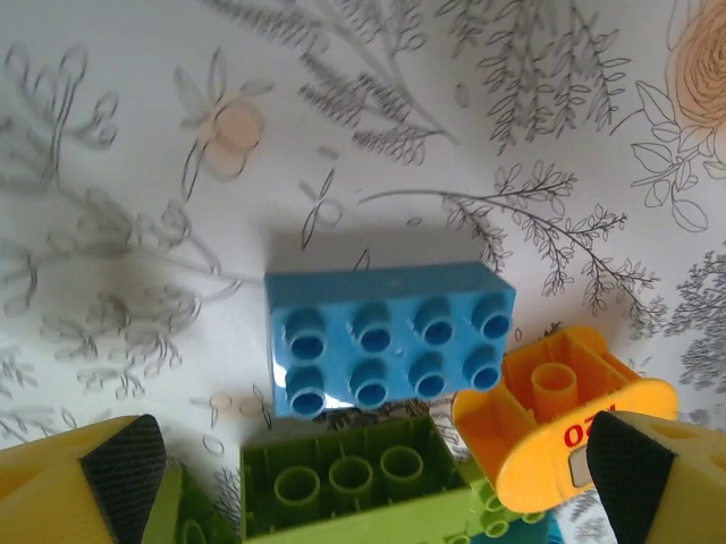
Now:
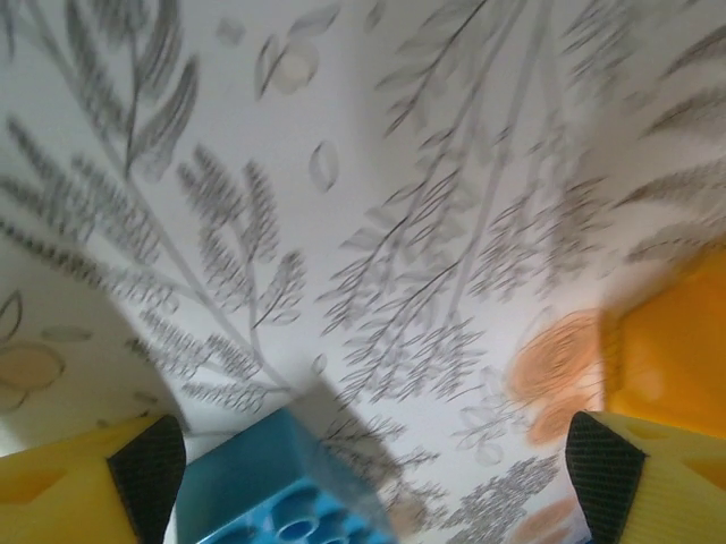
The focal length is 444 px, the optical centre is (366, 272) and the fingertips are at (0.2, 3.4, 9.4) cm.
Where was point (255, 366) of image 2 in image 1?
[406, 105]
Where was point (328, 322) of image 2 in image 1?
[455, 40]
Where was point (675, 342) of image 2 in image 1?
out of view
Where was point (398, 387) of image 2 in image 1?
[549, 117]
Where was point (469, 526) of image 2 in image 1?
[702, 334]
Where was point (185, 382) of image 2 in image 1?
[354, 131]
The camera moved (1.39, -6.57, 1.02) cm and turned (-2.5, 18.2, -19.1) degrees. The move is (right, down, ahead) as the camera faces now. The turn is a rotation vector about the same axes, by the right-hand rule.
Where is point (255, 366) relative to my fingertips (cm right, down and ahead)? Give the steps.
In image 1: (406, 105)
Lens distortion: small
Without the rotation = (406, 105) rotated by (2.5, -18.2, 19.1) degrees = (323, 82)
Parallax in y = 82 − 366 = -284 px
Pixels from centre = 82 − 272 = -190 px
Depth = (focal length × move down − pixels from centre × move ahead) / parallax = (444 × (-6.57) − (-190) × 1.02) / (-284) = (-2917.08 − (-193.8)) / (-284) = -2723.28 / (-284) = 9.6 cm
Right of the camera = (x − centre x) × depth / focal length = (255 − 366) × 9.6 / 444 = -2.4 cm
Down from the camera = (y − centre y) × depth / focal length = (366 − 272) × 9.6 / 444 = 2.0 cm
From the fingertips = (right, down, depth) − fingertips = (-2.4, 2.0, 9.6) − (0.2, 3.4, 9.4) = (-2.6, -1.4, 0.2) cm
Between the fingers? maybe
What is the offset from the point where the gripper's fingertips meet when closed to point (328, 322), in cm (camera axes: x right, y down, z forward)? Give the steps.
In image 1: (455, 40)
Lens distortion: small
Without the rotation = (455, 40) rotated by (2.5, -18.2, 19.1) degrees = (389, 43)
Parallax in y = 43 − 322 = -279 px
Pixels from centre = 43 − 272 = -229 px
Depth = (focal length × move down − pixels from centre × move ahead) / parallax = (444 × (-6.57) − (-229) × 1.02) / (-279) = (-2917.08 − (-233.58)) / (-279) = -2683.5 / (-279) = 9.6 cm
Right of the camera = (x − centre x) × depth / focal length = (328 − 366) × 9.6 / 444 = -0.8 cm
Down from the camera = (y − centre y) × depth / focal length = (322 − 272) × 9.6 / 444 = 1.1 cm
From the fingertips = (right, down, depth) − fingertips = (-0.8, 1.1, 9.6) − (0.2, 3.4, 9.4) = (-1.0, -2.3, 0.2) cm
Between the fingers? no
